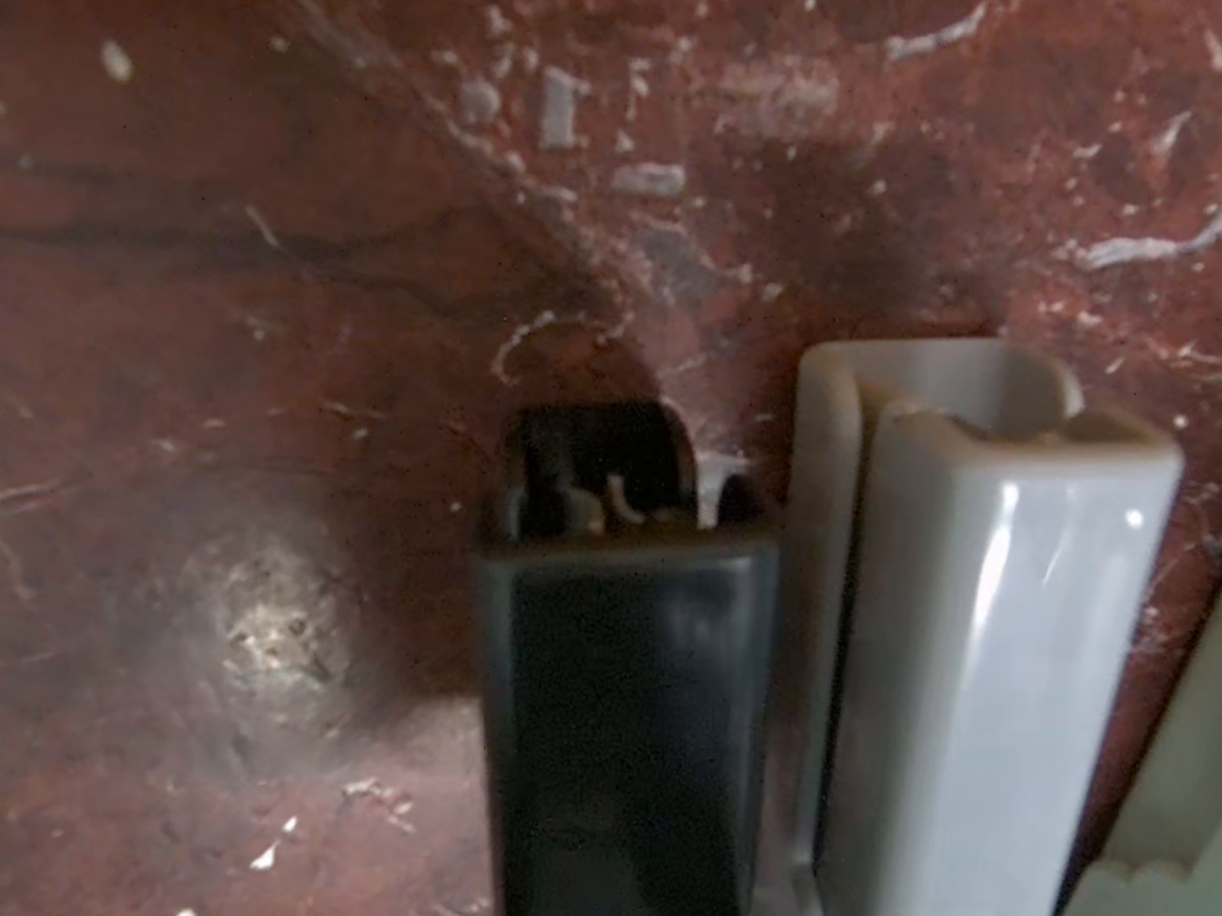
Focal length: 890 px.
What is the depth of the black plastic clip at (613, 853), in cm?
8.7
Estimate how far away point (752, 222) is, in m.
0.099
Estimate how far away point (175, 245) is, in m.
0.095
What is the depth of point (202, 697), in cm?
11.4
